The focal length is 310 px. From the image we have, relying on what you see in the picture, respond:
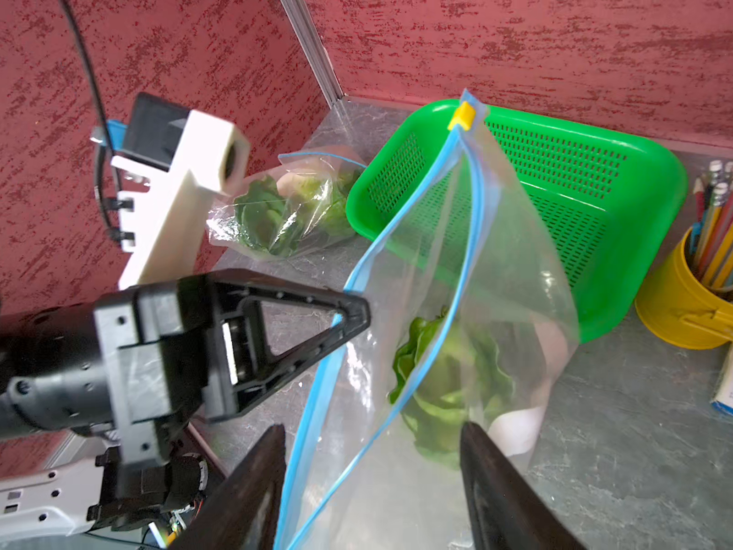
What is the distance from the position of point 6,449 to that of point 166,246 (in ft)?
2.365

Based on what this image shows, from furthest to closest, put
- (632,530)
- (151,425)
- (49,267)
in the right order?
(49,267) → (632,530) → (151,425)

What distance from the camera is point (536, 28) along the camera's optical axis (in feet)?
1.469

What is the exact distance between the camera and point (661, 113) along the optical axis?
0.448 meters

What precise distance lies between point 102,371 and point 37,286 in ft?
1.778

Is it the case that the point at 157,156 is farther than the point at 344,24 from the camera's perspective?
No

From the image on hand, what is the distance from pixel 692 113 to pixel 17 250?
0.994 meters

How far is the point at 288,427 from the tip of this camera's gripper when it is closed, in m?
0.419

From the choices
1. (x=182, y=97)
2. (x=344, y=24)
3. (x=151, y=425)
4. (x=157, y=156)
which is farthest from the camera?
(x=344, y=24)

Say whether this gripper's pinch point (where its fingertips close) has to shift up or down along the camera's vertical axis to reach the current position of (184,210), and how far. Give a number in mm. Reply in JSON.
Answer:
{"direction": "up", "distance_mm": 78}

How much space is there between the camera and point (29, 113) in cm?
41.9

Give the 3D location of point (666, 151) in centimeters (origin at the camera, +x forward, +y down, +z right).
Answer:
(34.7, -13.1, 34.3)

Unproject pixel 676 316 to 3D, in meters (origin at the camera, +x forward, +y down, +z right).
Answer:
(0.316, 0.039, 0.319)

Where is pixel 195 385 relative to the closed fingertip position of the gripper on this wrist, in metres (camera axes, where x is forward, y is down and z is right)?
(0.042, -0.004, -0.077)

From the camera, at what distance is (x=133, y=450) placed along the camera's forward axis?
0.116 meters

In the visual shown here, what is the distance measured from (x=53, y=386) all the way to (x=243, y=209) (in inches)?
14.09

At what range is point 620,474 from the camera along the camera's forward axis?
325 millimetres

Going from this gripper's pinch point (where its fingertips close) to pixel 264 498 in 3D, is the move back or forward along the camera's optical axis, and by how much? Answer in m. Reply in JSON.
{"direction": "back", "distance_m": 0.017}

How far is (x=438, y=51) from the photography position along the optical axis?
566mm

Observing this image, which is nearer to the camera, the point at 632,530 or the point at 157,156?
the point at 157,156

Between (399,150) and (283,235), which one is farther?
(399,150)

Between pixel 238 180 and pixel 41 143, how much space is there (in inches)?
19.36

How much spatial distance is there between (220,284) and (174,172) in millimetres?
52

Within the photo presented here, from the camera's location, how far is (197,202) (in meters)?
0.157

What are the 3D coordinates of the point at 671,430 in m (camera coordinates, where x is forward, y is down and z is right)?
(0.326, 0.152, 0.322)

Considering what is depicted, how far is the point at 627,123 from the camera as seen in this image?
0.485m

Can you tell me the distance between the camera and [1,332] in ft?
0.449
